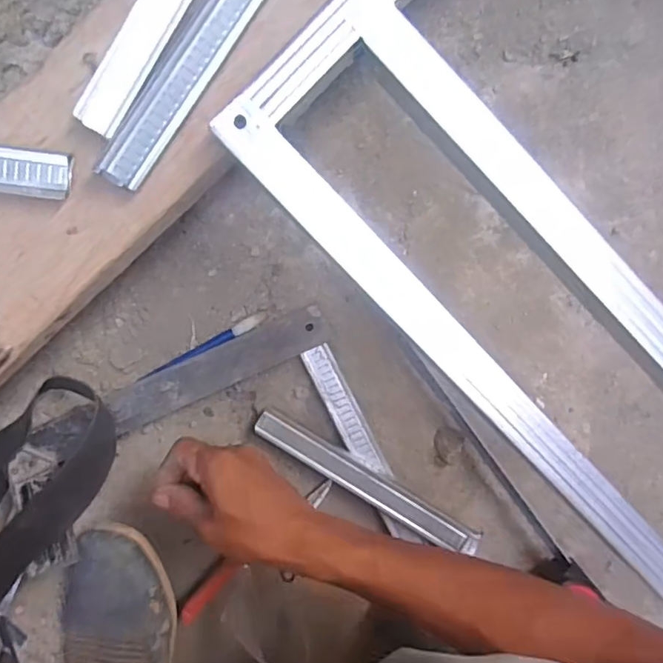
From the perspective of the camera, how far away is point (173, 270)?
1.675ft

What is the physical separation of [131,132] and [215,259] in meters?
0.176

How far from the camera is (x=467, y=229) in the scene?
54.5 cm

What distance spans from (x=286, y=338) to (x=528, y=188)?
0.781 ft

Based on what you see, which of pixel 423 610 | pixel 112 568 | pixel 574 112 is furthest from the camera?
pixel 574 112

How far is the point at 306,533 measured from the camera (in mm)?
375

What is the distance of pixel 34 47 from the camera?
393 mm

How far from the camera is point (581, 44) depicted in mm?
562

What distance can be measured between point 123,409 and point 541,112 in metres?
0.469

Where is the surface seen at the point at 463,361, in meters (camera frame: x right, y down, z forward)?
(0.085, 0.020, 0.380)

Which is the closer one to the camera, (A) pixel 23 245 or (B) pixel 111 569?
(A) pixel 23 245

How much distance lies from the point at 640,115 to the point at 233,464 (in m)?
0.505

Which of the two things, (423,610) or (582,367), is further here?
(582,367)

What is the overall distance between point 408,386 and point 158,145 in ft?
1.012

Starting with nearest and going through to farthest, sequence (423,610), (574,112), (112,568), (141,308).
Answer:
(423,610)
(112,568)
(141,308)
(574,112)

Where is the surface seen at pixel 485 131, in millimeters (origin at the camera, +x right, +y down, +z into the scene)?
(97, -127, 374)

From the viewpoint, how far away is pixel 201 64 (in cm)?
36.3

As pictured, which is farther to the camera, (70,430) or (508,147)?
(70,430)

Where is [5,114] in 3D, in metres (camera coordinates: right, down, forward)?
(-0.210, -0.140, 0.367)

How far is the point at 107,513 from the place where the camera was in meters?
0.516

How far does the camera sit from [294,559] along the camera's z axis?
14.57 inches

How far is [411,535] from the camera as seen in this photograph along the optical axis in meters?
0.523

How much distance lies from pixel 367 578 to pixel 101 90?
351 mm
